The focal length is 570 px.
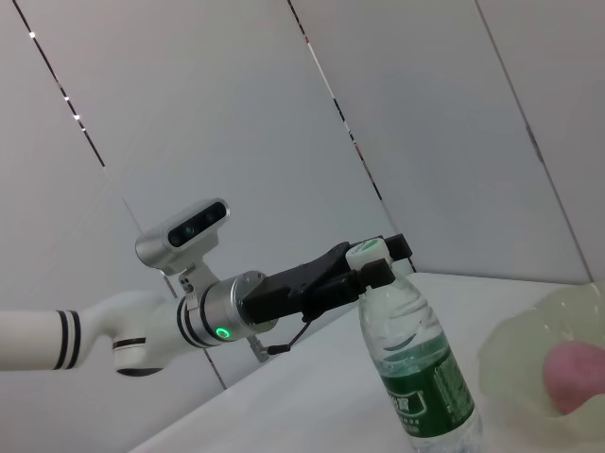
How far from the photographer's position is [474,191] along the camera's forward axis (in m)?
0.804

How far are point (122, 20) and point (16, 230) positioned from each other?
0.363m

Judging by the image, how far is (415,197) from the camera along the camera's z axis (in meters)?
0.947

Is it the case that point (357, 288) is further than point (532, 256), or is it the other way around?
point (532, 256)

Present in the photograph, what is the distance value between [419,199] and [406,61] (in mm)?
237

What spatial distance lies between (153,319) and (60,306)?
1.210ft

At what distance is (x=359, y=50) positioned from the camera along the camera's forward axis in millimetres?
880

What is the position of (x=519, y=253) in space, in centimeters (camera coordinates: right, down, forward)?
(28.7, 3.5, 78.5)

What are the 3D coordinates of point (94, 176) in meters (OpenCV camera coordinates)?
(-0.333, -0.080, 0.894)

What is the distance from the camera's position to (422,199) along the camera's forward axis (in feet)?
3.059

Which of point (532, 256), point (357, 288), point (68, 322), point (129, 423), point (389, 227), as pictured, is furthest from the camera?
point (389, 227)

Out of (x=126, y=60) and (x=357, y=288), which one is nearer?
(x=357, y=288)

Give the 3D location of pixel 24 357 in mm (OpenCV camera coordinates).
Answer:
(-272, 124, 553)

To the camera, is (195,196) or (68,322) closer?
(68,322)

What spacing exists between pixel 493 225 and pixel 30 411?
724 mm

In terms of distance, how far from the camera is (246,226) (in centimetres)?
98.0

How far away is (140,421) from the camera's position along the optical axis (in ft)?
2.981

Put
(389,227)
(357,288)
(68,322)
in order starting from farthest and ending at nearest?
(389,227) → (68,322) → (357,288)

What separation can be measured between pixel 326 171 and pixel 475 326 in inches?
16.24

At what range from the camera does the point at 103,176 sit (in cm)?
89.8

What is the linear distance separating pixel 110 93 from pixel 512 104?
59.8cm

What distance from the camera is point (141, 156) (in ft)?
3.010

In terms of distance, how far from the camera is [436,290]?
922mm
